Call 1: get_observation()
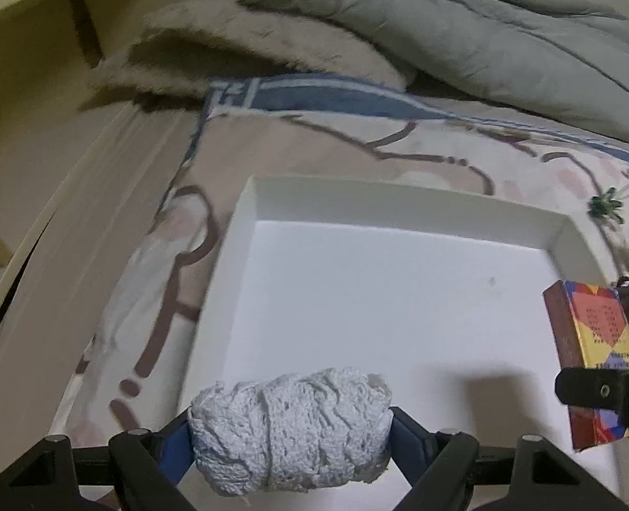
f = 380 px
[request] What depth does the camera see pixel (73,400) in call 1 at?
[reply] roughly 0.211 m
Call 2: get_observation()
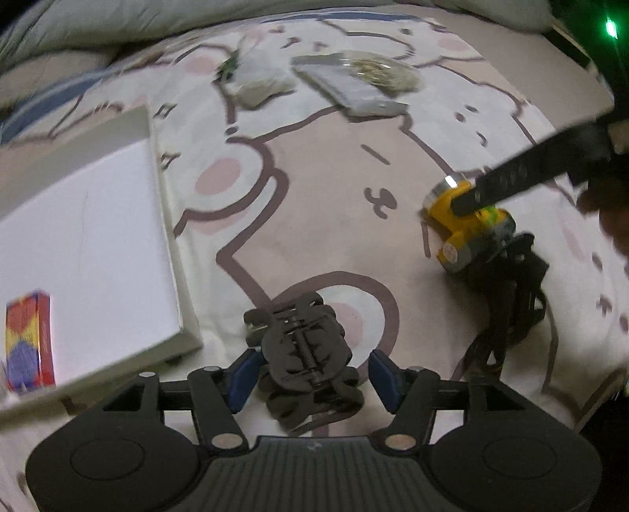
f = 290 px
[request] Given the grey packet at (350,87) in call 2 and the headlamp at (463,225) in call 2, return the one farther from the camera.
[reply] the grey packet
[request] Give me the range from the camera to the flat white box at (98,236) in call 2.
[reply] roughly 0.229 m
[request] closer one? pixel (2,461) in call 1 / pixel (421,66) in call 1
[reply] pixel (2,461) in call 1
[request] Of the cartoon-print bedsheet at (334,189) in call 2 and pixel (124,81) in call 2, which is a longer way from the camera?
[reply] pixel (124,81) in call 2
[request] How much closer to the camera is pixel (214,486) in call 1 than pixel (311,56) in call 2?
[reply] 0.224 m
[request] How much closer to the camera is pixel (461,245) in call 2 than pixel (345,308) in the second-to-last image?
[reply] 0.083 m
